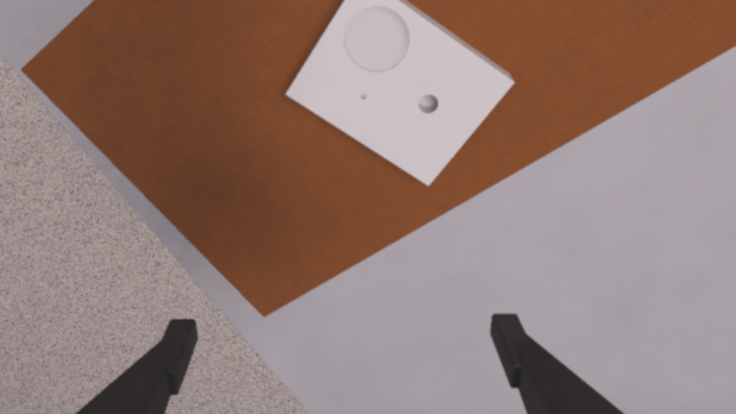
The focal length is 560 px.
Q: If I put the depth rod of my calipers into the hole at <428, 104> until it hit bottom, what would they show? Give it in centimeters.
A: roughly 1.5 cm
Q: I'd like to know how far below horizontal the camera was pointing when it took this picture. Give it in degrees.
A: roughly 61 degrees
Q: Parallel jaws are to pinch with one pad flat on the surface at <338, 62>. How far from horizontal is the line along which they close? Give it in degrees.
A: roughly 90 degrees
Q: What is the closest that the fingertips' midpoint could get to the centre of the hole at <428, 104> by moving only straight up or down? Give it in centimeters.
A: roughly 4.1 cm
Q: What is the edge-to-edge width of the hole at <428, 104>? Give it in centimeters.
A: roughly 1.4 cm
